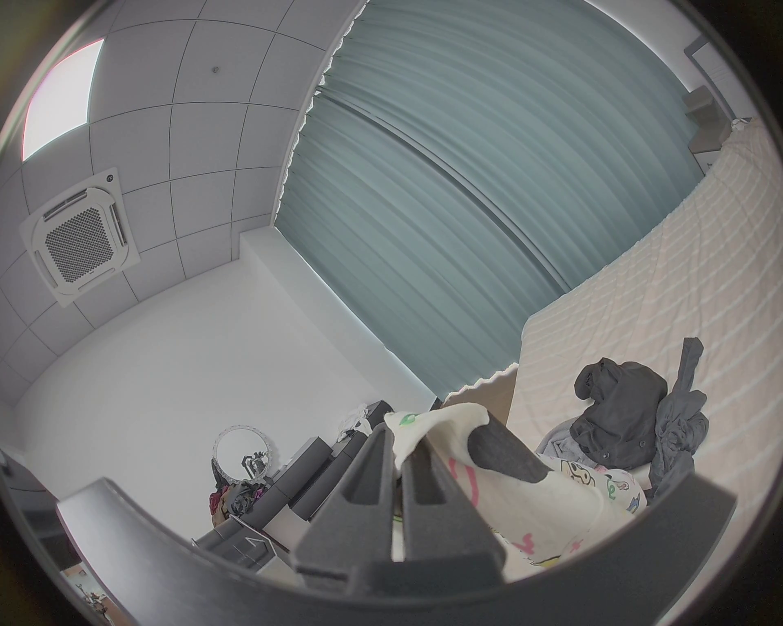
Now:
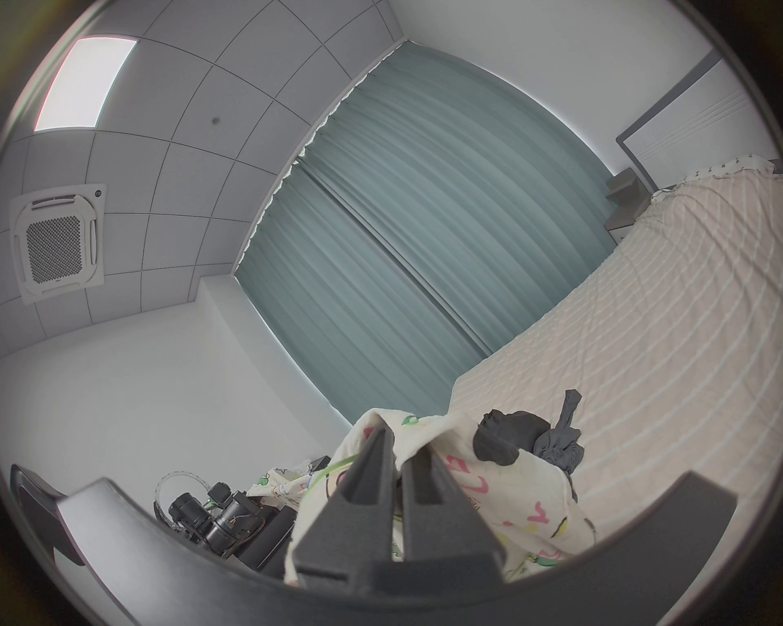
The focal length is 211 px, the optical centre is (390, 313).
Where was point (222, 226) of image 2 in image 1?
[250, 177]
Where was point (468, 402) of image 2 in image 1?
[548, 345]
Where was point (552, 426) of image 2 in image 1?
[669, 386]
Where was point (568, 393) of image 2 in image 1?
[687, 341]
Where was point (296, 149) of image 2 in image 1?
[314, 78]
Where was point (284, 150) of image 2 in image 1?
[300, 81]
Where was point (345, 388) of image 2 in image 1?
[400, 330]
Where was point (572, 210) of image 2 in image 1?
[654, 121]
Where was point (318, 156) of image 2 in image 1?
[342, 80]
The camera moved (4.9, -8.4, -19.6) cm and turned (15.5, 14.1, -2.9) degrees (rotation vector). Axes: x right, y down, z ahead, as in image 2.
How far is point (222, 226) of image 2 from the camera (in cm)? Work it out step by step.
Match in image 1: (250, 177)
Lens distortion: too large to triangulate
Depth ~ 173.2 cm
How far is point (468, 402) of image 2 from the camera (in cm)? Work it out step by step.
Match in image 1: (548, 345)
Lens distortion: too large to triangulate
Depth ~ 107.0 cm
